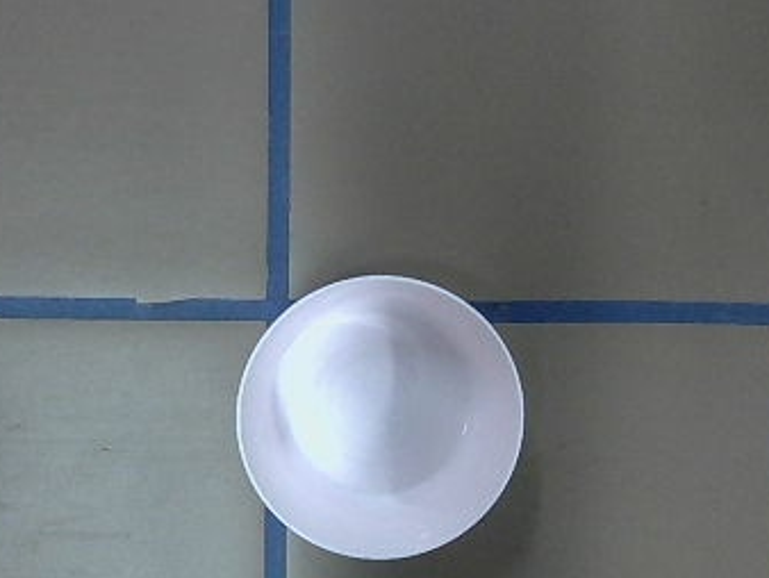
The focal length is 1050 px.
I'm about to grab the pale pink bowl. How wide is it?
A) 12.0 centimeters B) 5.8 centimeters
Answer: A
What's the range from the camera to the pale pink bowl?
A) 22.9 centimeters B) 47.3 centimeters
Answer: B
